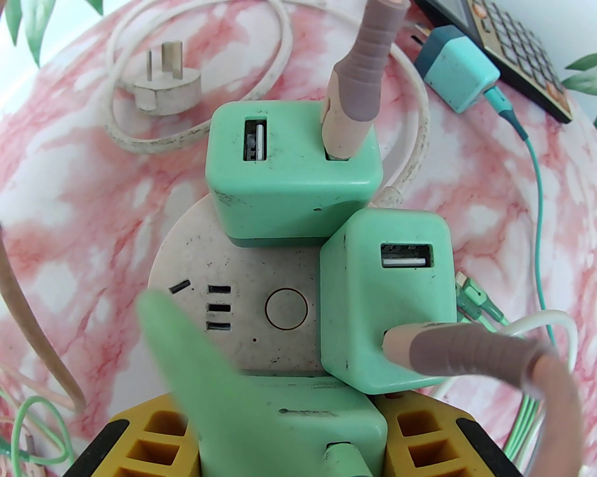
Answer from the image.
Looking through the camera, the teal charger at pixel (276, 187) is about 6.6 cm away.
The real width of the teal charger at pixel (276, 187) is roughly 3.9 cm.
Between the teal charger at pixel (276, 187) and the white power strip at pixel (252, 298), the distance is 5.0 cm.
